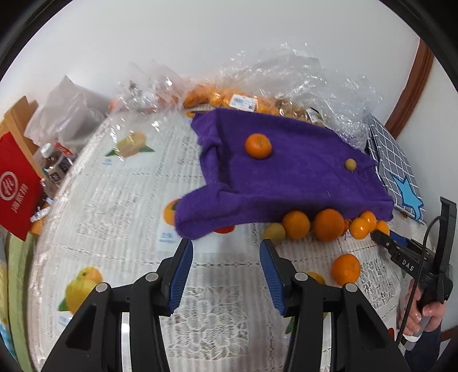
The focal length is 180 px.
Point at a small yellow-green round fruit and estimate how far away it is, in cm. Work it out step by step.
Location: (274, 231)
Edge pixels: (265, 228), (285, 237)
Span in pixels = √((285 − 265)² + (237 − 228)²) = 22 px
Actual span ≈ 2.4 cm
Distance from the camera = focal length × actual span / span in pixels = 180 × 2.4 / 22 = 19.6 cm
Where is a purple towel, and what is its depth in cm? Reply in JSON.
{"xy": [304, 174], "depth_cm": 26.4}
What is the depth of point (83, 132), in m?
0.336
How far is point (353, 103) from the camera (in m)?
0.286
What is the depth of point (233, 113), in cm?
29.9
